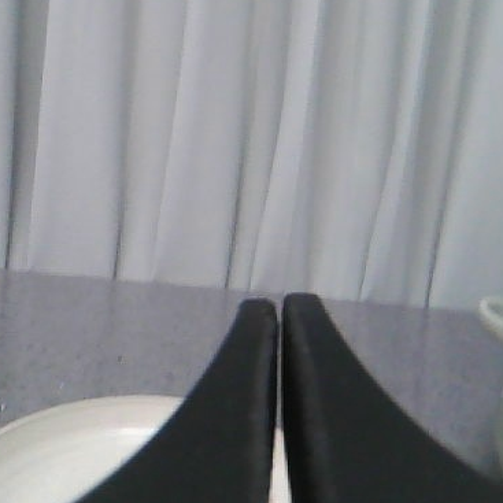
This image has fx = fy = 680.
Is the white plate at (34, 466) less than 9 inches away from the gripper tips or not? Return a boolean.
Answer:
False
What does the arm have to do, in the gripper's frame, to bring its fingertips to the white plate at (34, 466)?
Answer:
5.0 inches left, 8.3 inches down, 7.3 inches forward
